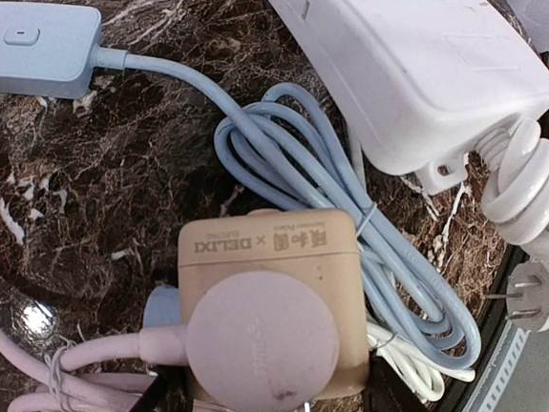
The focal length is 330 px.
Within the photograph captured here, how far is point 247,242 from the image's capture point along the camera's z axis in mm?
95

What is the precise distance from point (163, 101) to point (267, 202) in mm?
79

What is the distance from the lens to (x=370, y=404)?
0.276 feet

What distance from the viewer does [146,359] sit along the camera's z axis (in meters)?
0.08

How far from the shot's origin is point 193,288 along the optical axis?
0.09 meters

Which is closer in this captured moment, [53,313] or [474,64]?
[474,64]

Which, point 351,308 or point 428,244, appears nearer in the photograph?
point 351,308

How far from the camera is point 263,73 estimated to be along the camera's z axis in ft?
0.61

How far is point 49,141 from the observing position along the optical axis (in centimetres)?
13.7

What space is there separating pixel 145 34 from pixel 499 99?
17.6 cm

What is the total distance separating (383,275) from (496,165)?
0.305ft

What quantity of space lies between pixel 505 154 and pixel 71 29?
17.7cm

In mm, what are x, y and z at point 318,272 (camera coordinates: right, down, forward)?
(12, 19, 91)

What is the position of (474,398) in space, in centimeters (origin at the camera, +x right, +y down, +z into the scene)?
(19.7, 19.0, 24.3)

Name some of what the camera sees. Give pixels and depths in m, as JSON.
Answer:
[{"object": "round pale pink plug", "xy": [262, 341], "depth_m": 0.071}, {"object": "pale blue strip", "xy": [32, 36], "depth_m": 0.110}, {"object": "beige socket cube", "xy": [271, 246], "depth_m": 0.094}]

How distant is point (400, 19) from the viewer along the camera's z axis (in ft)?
0.23

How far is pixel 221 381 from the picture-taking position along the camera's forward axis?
0.07 metres

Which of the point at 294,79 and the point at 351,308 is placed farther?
the point at 294,79
